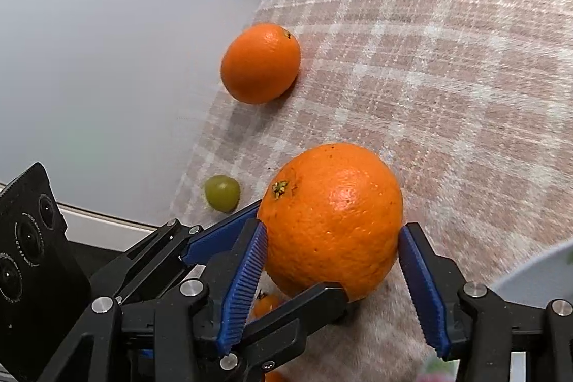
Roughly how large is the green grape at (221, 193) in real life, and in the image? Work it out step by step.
Physical span: about 3.4 cm
Opposite edges: (221, 174), (221, 212)
Span in pixels = 212 - 174 = 38 px
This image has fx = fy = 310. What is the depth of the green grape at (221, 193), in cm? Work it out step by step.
Depth = focal length * physical span / span in pixels = 310 * 3.4 / 38 = 27.7 cm
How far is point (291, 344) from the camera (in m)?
0.087
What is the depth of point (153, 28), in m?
0.305
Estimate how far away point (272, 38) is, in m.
0.238
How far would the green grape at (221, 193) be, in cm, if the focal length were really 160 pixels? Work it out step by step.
Depth = focal length * physical span / span in pixels = 160 * 3.4 / 38 = 14.3 cm
